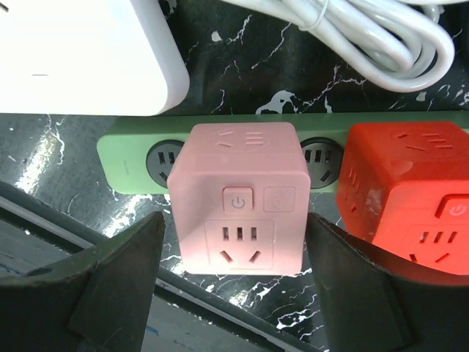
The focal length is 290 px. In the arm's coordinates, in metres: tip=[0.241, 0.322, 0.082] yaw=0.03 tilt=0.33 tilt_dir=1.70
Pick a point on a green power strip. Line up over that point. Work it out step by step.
Green power strip: pixel (132, 165)
Going straight down, the gripper lands at: (233, 216)
Error right in the image ≈ -0.067 m
Error up in the image ≈ 0.007 m
Image right, in the arm's axes = (cos(yaw), sin(yaw)) = (cos(0.03), sin(0.03)) = (1.000, 0.030)
Image up, in the arm's axes = (-sin(yaw), cos(yaw)) = (-0.030, 1.000)
Move = error right · image right + error up · image up = -0.067 · (1.000, 0.030) + 0.007 · (-0.030, 1.000) = (-0.067, 0.005) m
Goal = tip + move = (0.241, 0.322) + (-0.067, 0.005) = (0.174, 0.327) m
Length of the move = √((-0.067)² + 0.005²) = 0.067 m
Lined up before the move (within 0.02 m)? 0.067 ≥ 0.02, so no
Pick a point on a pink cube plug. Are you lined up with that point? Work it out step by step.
Pink cube plug: pixel (238, 197)
Going straight down, the gripper lands at: (233, 216)
Error right in the image ≈ 0.004 m
Error up in the image ≈ 0.024 m
Image right, in the arm's axes = (cos(yaw), sin(yaw)) = (cos(0.03), sin(0.03)) = (1.000, 0.030)
Image up, in the arm's axes = (-sin(yaw), cos(yaw)) = (-0.030, 1.000)
Move = error right · image right + error up · image up = 0.004 · (1.000, 0.030) + 0.024 · (-0.030, 1.000) = (0.003, 0.024) m
Goal = tip + move = (0.241, 0.322) + (0.003, 0.024) = (0.244, 0.346) m
Length of the move = √(0.003² + 0.024²) = 0.024 m
Lined up (within 0.02 m)? 0.024 ≥ 0.02, so no
